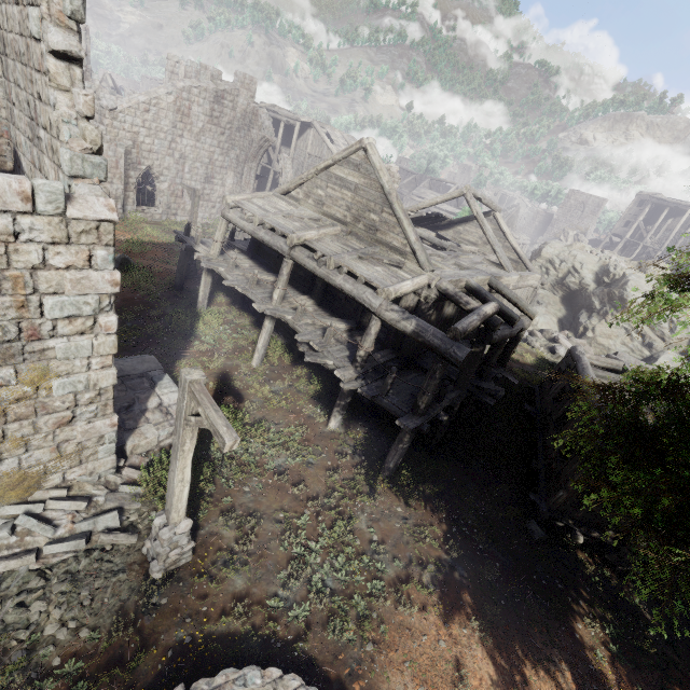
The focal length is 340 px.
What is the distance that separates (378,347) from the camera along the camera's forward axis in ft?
41.5

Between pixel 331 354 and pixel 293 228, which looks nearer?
pixel 331 354

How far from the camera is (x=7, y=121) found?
7.88 metres

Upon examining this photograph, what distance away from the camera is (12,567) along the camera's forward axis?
6398 millimetres

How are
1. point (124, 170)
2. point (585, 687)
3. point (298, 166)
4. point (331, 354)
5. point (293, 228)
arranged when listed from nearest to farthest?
point (585, 687)
point (331, 354)
point (293, 228)
point (124, 170)
point (298, 166)

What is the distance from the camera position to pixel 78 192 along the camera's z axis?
214 inches

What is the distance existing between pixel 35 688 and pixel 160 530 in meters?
2.48

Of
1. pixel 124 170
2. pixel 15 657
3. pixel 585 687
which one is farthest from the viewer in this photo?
pixel 124 170

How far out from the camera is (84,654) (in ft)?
18.9

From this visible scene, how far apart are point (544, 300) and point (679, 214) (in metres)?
32.3

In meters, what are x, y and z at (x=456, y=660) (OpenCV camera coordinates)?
(2.29, 6.47, 7.07)

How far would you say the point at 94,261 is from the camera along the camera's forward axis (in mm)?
5680

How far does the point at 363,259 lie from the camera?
11656 mm

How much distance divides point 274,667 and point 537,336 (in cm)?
2502

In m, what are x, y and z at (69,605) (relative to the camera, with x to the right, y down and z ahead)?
(-4.99, 4.72, 6.25)

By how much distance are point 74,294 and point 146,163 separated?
24.6 meters

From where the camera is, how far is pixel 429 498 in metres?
10.5

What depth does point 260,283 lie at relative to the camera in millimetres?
14352

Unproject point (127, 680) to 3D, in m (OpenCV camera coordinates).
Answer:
(-3.55, 5.49, 5.64)

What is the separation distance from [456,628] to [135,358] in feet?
38.2

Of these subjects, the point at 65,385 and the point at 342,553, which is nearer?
the point at 65,385

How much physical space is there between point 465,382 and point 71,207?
10.5 m

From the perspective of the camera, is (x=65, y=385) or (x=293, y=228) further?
(x=293, y=228)
